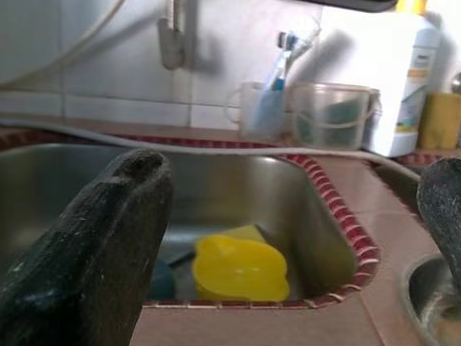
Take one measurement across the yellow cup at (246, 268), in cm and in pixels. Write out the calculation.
True span ≈ 10.7 cm
Edge pixels: (192, 267), (285, 269)
Span in pixels = √((285 - 192)² + (269 - 267)²) = 93 px
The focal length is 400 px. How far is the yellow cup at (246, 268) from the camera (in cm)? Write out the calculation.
Depth = focal length · true span / span in pixels = 400 · 10.7 / 93 = 46.0 cm
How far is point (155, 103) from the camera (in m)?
0.617
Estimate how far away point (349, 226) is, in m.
0.379
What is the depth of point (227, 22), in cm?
59.6
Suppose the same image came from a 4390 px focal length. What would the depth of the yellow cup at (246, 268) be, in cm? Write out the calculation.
Depth = focal length · true span / span in pixels = 4390 · 10.7 / 93 = 505.1 cm
